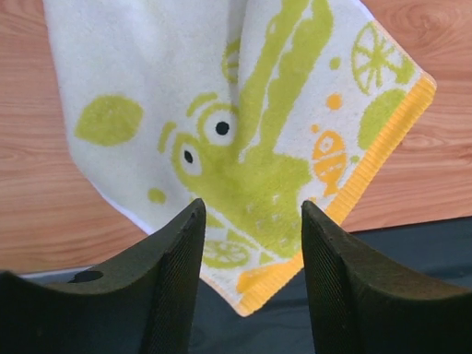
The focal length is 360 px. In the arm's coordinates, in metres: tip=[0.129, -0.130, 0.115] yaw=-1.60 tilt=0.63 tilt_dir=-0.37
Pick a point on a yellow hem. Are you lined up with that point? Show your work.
Yellow hem: pixel (420, 96)
Spot straight below the gripper: (217, 153)
Error right in the image: about 0.156 m
Error up in the image: about 0.037 m
Image right, in the arm's axes = (cos(yaw), sin(yaw)) = (cos(-1.60), sin(-1.60)) = (-0.029, -1.000)
Image up, in the arm's axes = (-sin(yaw), cos(yaw)) = (1.000, -0.029)
Move = error right * image right + error up * image up = 0.156 * (-0.029, -1.000) + 0.037 * (1.000, -0.029) = (0.032, -0.157) m
New position = tip + move = (0.129, -0.130) + (0.032, -0.157) = (0.161, -0.287) m
Distance to move = sqrt(0.032^2 + (-0.157)^2) = 0.160 m
Lined up (within 0.02 m)? 0.160 >= 0.02, so no
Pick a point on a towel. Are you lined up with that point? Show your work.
Towel: pixel (228, 76)
Spot straight below the gripper: (217, 153)
Error right in the image: about 0.009 m
Error up in the image: about 0.050 m
Image right, in the arm's axes = (cos(yaw), sin(yaw)) = (cos(-1.60), sin(-1.60)) = (-0.029, -1.000)
Image up, in the arm's axes = (-sin(yaw), cos(yaw)) = (1.000, -0.029)
Move = error right * image right + error up * image up = 0.009 * (-0.029, -1.000) + 0.050 * (1.000, -0.029) = (0.050, -0.010) m
New position = tip + move = (0.129, -0.130) + (0.050, -0.010) = (0.179, -0.140) m
Distance to move = sqrt(0.050^2 + (-0.010)^2) = 0.051 m
Lined up (within 0.02 m)? 0.051 >= 0.02, so no
